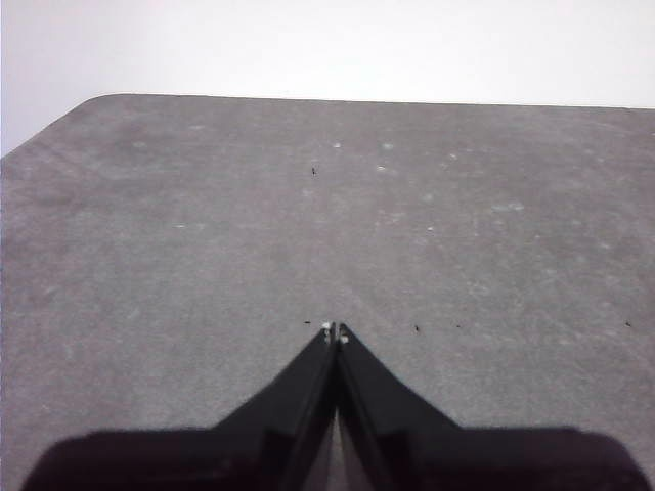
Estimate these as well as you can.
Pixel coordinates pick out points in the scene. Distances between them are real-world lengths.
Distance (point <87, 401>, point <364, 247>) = 0.227 metres
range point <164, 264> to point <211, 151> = 0.232 metres
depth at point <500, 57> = 0.716 metres
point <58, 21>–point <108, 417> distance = 0.641 metres
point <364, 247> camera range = 0.392 metres
